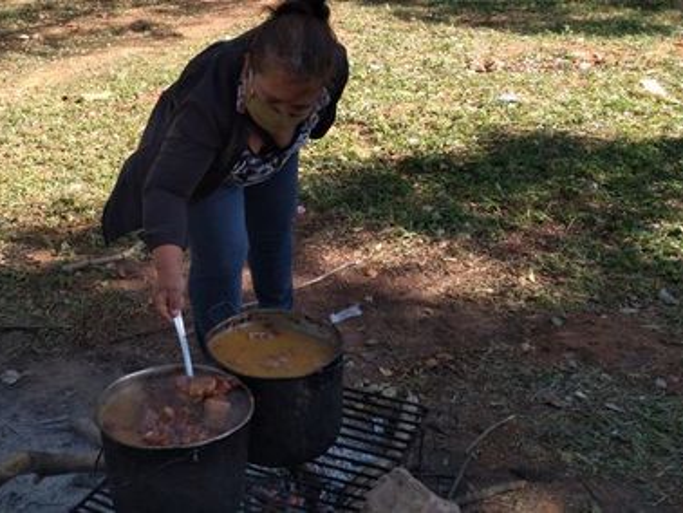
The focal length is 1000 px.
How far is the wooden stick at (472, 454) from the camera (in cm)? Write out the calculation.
Endpoints: (510, 414), (447, 497)
True size: about 33.1 cm
Size in pixels = sqrt((510 - 447)^2 + (497 - 414)^2) = 104 px
Distance = focal length * true size / size in pixels = 1000 * 33.1 / 104 = 318.3 cm
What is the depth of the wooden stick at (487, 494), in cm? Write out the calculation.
Endpoints: (456, 503), (526, 481)
True size: about 21.9 cm
Size in pixels = sqrt((526 - 456)^2 + (503 - 481)^2) = 73 px
Distance = focal length * true size / size in pixels = 1000 * 21.9 / 73 = 300.0 cm
